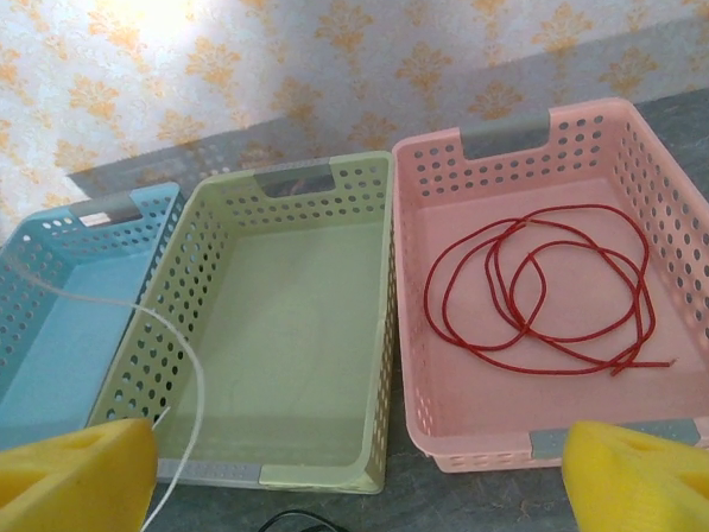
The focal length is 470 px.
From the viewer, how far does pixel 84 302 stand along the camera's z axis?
1.761 ft

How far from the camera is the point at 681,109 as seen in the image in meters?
0.493

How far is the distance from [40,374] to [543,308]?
0.497m

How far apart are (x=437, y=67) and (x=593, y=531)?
488mm

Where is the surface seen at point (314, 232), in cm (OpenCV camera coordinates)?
(-4.4, -3.7, 50.8)

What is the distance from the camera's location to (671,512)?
62 mm

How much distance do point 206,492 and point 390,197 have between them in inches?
10.87

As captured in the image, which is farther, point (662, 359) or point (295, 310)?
point (295, 310)

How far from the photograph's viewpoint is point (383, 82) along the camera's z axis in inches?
19.83

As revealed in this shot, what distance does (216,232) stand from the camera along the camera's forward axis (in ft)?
1.631

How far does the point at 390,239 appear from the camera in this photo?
1.187 feet

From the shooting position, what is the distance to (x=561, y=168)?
0.447 meters

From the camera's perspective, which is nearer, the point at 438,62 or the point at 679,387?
the point at 679,387

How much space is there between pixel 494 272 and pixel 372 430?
0.671 feet

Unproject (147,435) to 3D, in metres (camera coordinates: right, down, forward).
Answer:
(-0.040, 0.033, 0.090)

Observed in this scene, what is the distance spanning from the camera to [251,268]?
498 millimetres

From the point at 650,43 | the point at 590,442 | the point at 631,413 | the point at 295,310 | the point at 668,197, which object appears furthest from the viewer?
the point at 650,43
